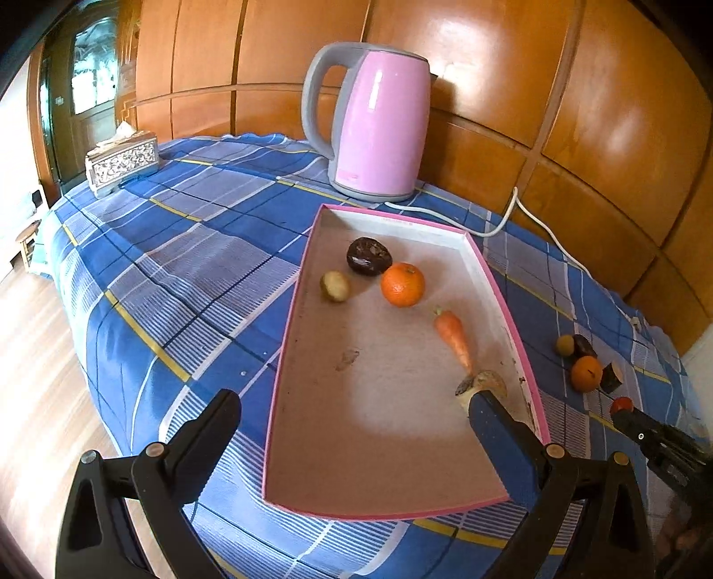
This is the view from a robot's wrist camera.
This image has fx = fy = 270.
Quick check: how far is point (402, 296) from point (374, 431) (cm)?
Around 11.1 centimetres.
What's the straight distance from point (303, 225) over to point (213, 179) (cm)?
Around 23.4 centimetres.
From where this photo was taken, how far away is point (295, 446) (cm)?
Around 14.9 centimetres.
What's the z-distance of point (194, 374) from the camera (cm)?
Around 16.8 centimetres.
